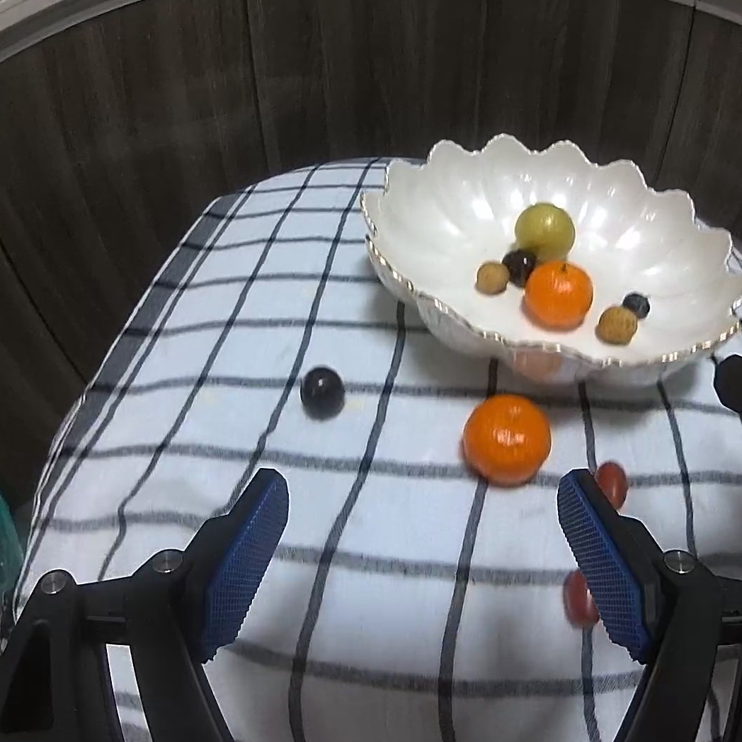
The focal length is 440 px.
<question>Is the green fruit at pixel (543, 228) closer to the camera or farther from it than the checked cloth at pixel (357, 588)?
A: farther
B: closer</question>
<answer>A</answer>
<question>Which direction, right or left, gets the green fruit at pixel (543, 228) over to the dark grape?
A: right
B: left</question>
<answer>B</answer>
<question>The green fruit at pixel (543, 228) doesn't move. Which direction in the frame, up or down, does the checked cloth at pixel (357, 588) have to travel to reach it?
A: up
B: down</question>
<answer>A</answer>
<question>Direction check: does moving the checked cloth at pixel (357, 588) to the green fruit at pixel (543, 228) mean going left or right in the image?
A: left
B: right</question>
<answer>B</answer>
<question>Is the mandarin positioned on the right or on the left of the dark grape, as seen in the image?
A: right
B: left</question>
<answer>A</answer>
